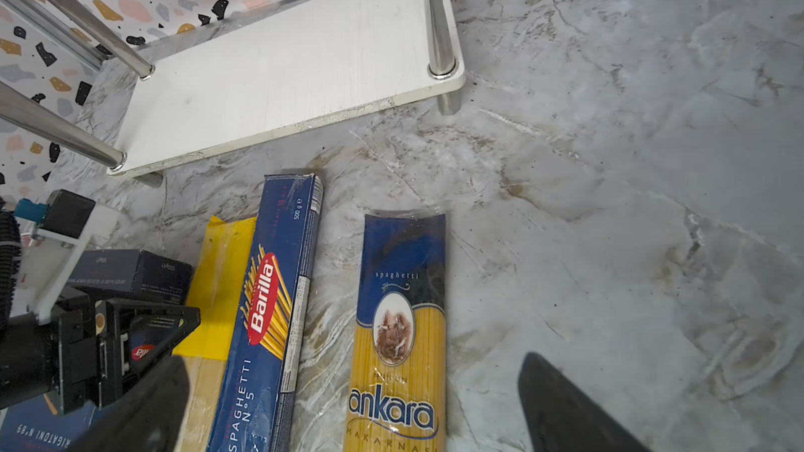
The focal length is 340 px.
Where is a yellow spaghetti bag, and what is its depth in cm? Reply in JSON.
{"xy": [393, 450], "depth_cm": 25.9}
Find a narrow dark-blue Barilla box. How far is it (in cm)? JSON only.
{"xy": [256, 400], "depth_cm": 29.7}
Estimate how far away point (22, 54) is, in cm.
69.2
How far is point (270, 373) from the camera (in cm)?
30.5
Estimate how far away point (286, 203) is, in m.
0.38
